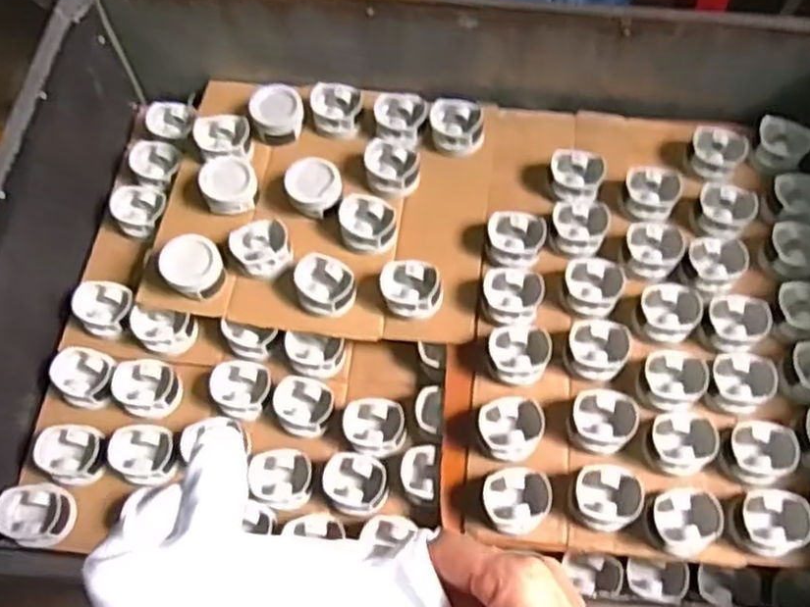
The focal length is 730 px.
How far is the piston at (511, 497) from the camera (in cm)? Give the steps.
Opposite edges: (480, 499), (552, 499)
Actual span ≈ 8.5 cm
Span in pixels = 552 - 480 = 72 px
Depth = focal length * actual span / span in pixels = 730 * 8.5 / 72 = 86.2 cm
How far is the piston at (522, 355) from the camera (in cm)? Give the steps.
Opposite edges: (485, 347), (552, 347)
Actual span ≈ 8.6 cm
Span in pixels = 552 - 485 = 67 px
Depth = focal length * actual span / span in pixels = 730 * 8.6 / 67 = 93.7 cm
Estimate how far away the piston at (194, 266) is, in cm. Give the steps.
Opposite edges: (156, 265), (224, 265)
Actual span ≈ 9.1 cm
Span in pixels = 224 - 156 = 68 px
Depth = focal length * actual span / span in pixels = 730 * 9.1 / 68 = 97.7 cm
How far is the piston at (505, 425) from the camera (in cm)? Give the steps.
Opposite edges: (475, 423), (544, 423)
Actual span ≈ 8.6 cm
Span in pixels = 544 - 475 = 69 px
Depth = focal length * actual span / span in pixels = 730 * 8.6 / 69 = 91.0 cm
